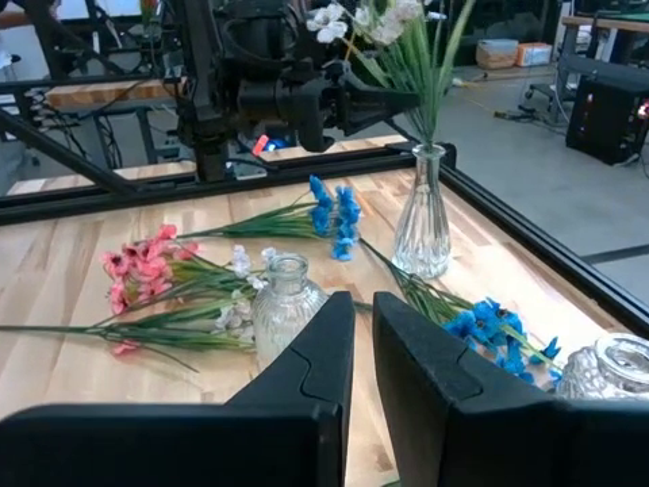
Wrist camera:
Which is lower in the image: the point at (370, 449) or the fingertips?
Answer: The point at (370, 449)
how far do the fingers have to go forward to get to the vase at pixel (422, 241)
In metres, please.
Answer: About 0.314 meters
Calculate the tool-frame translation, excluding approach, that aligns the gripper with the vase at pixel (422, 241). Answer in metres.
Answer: 0.085 meters to the right, then 0.100 meters down
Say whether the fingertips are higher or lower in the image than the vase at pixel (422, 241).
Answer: Lower
